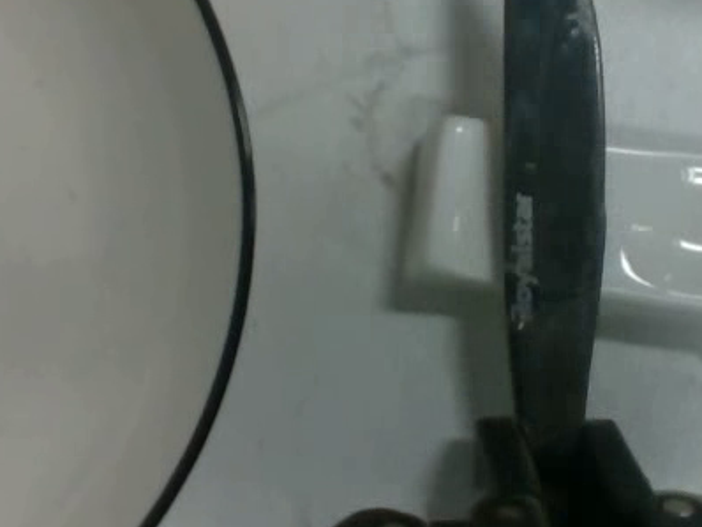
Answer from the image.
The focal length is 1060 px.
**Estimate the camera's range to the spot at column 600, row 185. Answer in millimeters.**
Estimated at 178 millimeters.

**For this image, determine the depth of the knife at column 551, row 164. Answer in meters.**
About 0.178 meters.

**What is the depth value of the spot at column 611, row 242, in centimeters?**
Close to 19.4 centimeters.

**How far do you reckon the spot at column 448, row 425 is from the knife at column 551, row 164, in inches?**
Looks like 2.2 inches.

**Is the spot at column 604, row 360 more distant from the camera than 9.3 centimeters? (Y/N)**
Y

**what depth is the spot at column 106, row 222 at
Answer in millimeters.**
202 millimeters.

